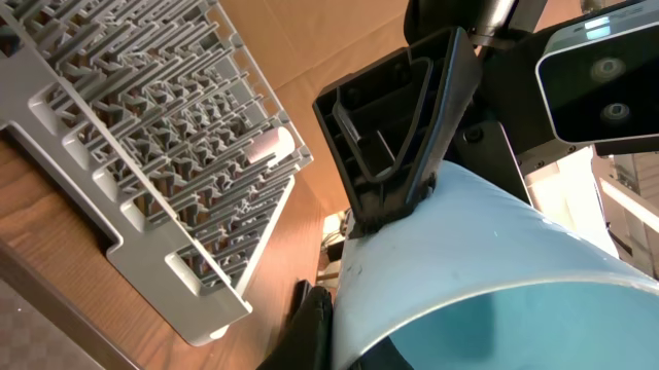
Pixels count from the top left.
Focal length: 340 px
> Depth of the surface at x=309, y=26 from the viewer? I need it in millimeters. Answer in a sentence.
The depth of the surface at x=309, y=26 is 781 millimeters.
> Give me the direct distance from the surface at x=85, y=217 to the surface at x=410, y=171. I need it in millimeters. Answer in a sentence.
Measured point to point, the surface at x=85, y=217 and the surface at x=410, y=171 are 399 millimeters apart.
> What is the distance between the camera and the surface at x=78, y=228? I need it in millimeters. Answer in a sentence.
From where the picture was taken, the surface at x=78, y=228 is about 347 millimeters away.
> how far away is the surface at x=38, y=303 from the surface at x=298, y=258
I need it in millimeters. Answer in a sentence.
From the surface at x=298, y=258 to the surface at x=38, y=303 it is 504 millimeters.
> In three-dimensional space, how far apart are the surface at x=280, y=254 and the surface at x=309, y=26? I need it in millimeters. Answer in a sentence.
The 3D distance between the surface at x=280, y=254 and the surface at x=309, y=26 comes to 527 millimeters.
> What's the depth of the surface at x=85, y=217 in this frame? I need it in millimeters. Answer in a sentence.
By my estimate, the surface at x=85, y=217 is 359 millimeters from the camera.
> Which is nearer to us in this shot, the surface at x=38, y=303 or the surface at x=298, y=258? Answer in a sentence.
Weighing the surface at x=38, y=303 against the surface at x=298, y=258 for camera distance, the nearer is the surface at x=38, y=303.
